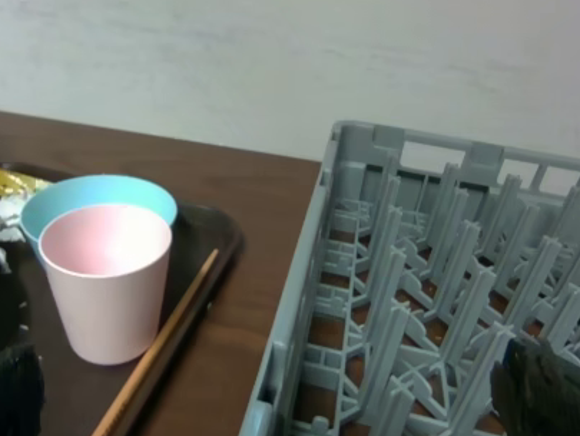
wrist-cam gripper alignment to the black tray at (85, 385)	Left: 10.7 cm / down: 14.1 cm
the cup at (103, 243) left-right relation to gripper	Left
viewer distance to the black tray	28.0 cm
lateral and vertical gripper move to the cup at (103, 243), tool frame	Left: 10.4 cm / down: 7.4 cm
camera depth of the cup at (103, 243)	30.5 cm
